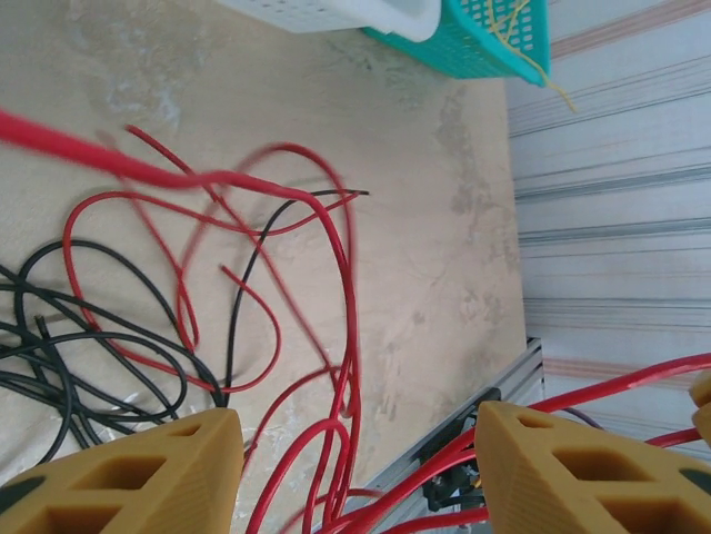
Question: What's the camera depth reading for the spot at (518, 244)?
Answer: ~0.764 m.

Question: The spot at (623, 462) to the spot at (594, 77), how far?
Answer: ~0.754 m.

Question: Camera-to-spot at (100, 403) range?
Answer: ~0.219 m.

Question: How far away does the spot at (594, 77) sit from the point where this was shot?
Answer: ~0.662 m.

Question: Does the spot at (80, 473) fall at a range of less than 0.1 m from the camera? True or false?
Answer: True.

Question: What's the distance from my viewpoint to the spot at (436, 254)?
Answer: ~0.490 m.

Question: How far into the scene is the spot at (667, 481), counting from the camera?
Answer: ~0.060 m.

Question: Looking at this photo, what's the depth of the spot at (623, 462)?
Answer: ~0.067 m.

